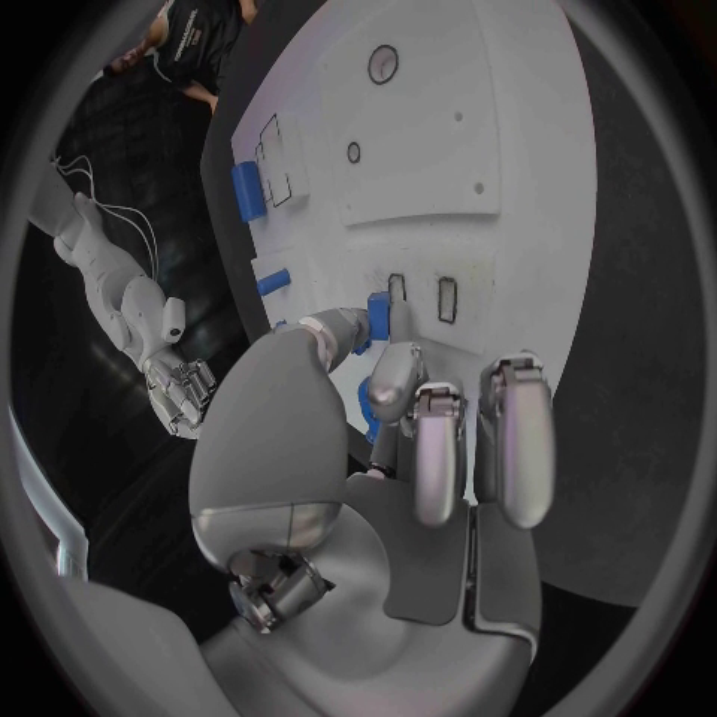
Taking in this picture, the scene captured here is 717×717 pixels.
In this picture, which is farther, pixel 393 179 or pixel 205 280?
pixel 205 280

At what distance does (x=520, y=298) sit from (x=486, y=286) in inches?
0.83

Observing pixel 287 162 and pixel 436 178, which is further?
pixel 287 162

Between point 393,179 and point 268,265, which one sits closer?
point 393,179

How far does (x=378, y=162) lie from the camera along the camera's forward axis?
10.3cm

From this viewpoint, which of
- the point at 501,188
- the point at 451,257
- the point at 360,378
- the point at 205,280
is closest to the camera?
the point at 501,188

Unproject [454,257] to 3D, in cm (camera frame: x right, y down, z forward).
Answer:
(5.2, -4.6, 10.2)

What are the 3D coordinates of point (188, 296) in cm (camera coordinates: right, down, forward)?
(-78.2, -23.3, 71.6)

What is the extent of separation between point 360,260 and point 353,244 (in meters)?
0.017

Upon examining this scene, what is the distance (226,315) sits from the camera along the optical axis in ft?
2.854

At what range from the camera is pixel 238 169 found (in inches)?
6.56

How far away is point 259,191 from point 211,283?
0.823 metres

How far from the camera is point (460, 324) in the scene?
11.6 centimetres

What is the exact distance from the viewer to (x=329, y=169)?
13.3 centimetres

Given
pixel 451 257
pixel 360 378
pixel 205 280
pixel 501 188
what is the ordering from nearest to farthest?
pixel 501 188 < pixel 451 257 < pixel 360 378 < pixel 205 280

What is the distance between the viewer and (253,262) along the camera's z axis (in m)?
0.266

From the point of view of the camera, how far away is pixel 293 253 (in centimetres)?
20.0

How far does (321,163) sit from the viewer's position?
0.134 meters

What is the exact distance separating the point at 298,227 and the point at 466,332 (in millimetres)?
174

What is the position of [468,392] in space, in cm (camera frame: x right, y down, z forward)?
(7.9, 1.9, 13.9)

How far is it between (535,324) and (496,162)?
7.2cm

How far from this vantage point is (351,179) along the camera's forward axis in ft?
0.396

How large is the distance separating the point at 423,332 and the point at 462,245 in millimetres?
54
